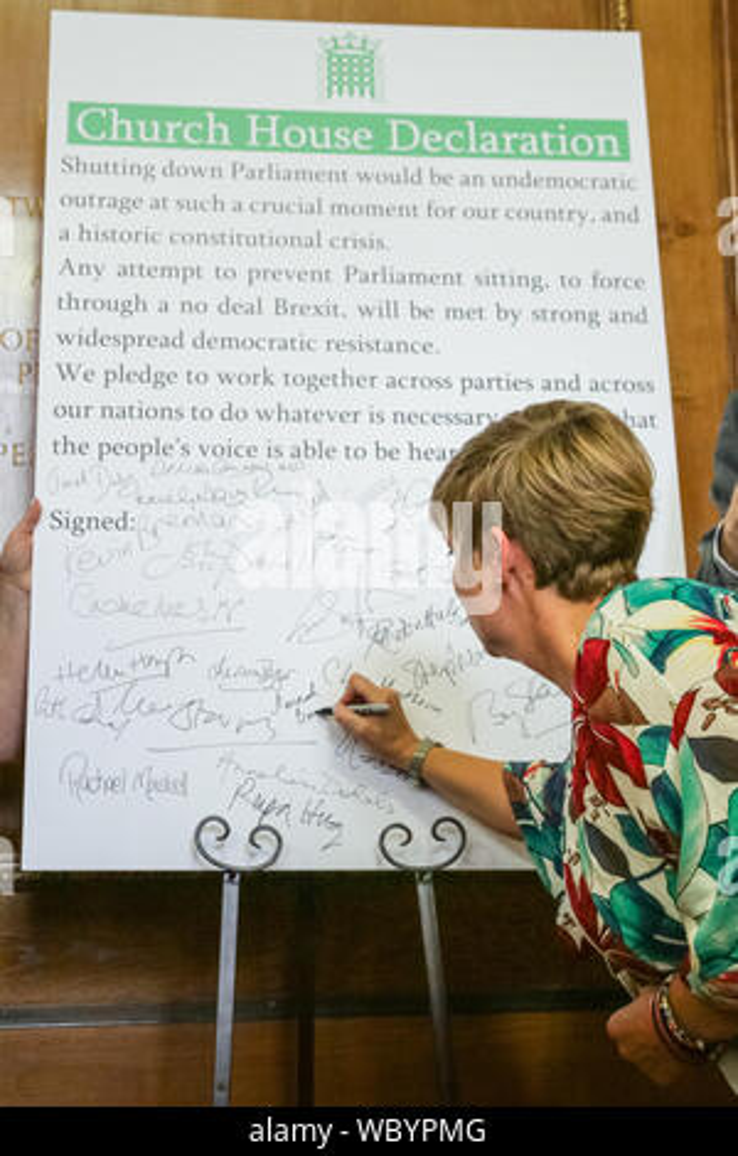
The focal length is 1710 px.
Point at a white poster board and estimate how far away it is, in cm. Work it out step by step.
Pixel: (306, 404)
Edge pixels: (166, 869), (424, 28)
Apparent span = √((424 - 166)² + (869 - 28)²) = 880 px
Real span ≈ 86.0 cm
Depth = focal length · real span / apparent span = 1710 · 86.0 / 880 = 167.1 cm
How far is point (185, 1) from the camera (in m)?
1.86
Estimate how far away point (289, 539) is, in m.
1.64
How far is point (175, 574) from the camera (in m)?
1.62
